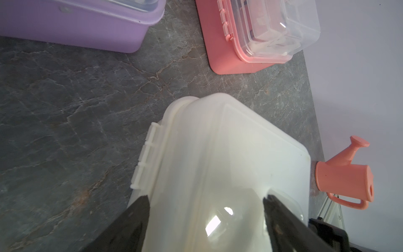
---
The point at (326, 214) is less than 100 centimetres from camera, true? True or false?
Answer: True.
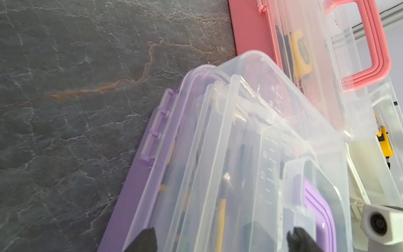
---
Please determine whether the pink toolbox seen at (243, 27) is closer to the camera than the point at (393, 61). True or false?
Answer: True.
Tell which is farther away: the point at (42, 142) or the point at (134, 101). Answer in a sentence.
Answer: It would be the point at (134, 101).
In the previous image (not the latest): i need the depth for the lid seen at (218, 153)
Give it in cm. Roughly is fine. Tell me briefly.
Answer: 9 centimetres, roughly.
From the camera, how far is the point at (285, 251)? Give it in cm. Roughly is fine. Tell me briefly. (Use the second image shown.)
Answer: Roughly 16 centimetres from the viewpoint.
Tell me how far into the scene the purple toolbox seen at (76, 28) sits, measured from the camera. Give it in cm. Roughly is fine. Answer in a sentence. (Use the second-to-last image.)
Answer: The camera is 12 centimetres from the purple toolbox seen at (76, 28).
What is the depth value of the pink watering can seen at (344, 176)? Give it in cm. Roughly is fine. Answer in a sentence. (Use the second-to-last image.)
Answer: I'd estimate 42 centimetres.
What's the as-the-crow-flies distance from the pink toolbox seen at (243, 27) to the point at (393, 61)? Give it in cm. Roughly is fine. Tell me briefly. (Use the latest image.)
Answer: Looks like 56 centimetres.
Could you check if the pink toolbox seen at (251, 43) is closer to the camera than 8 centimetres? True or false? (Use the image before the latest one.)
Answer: False.
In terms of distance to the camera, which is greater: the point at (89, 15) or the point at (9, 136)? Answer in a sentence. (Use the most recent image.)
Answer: The farther one is the point at (89, 15).
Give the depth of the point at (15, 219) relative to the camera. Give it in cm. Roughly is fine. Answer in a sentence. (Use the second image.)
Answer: The camera is 14 centimetres from the point at (15, 219).
